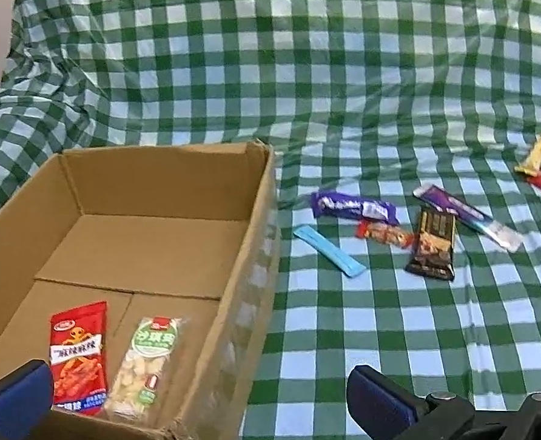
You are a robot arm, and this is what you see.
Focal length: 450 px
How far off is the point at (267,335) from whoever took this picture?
Around 0.440 m.
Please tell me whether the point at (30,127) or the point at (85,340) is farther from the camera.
I'd go with the point at (30,127).
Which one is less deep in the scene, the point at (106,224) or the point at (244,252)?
The point at (244,252), I think.
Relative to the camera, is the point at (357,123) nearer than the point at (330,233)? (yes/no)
no
